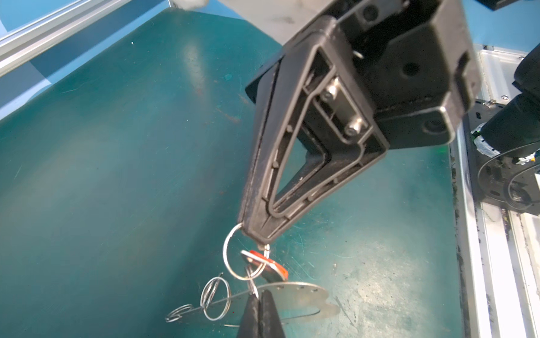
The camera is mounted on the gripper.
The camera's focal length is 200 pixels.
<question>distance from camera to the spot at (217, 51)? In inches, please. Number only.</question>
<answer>18.6</answer>
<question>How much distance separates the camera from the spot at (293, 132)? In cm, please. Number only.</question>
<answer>8.9</answer>
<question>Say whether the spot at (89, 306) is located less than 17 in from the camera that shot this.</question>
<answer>yes</answer>
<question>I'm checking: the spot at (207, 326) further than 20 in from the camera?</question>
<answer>no</answer>
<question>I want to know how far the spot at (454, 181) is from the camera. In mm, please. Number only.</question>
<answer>295</answer>
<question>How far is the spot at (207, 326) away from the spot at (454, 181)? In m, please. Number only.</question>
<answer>0.357</answer>
